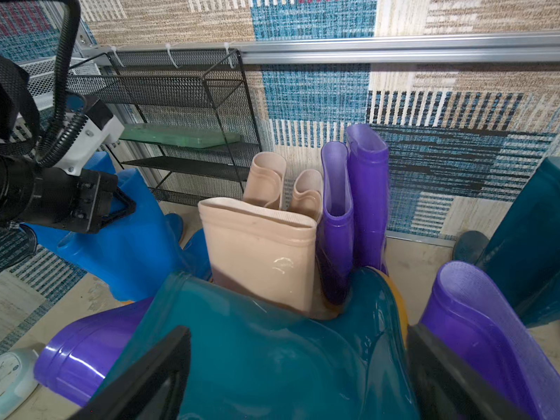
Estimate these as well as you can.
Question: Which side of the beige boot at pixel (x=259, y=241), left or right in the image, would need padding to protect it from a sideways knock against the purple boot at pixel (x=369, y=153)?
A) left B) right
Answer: B)

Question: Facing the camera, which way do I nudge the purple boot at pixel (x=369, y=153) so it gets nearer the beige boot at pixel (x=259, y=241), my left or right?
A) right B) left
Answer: A)

